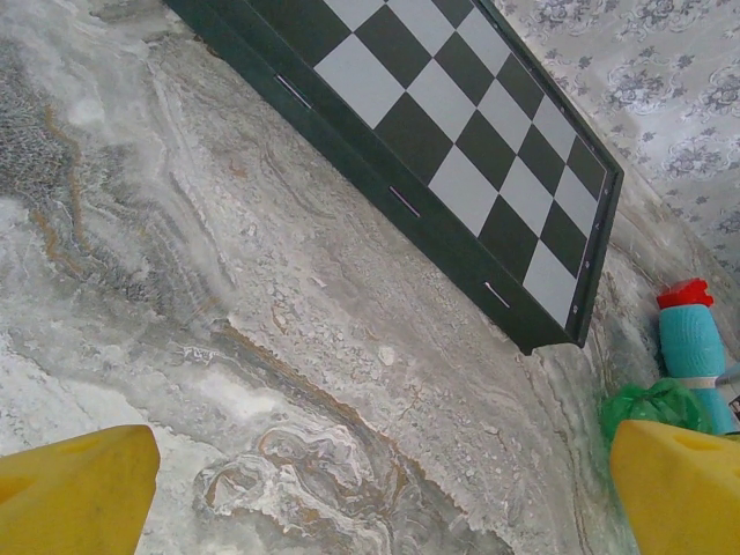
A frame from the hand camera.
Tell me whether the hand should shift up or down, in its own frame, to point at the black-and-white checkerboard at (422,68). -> Up.
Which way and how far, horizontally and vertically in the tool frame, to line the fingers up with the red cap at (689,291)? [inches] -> 11.6 in to the right, then 4.9 in down.
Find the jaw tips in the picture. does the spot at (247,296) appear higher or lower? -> Higher.
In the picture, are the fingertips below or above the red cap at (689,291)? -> Below.
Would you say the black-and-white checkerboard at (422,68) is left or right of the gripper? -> Right.
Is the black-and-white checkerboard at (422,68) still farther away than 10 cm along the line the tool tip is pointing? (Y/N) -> Y.
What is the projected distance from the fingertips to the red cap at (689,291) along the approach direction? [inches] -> 12.4 in.
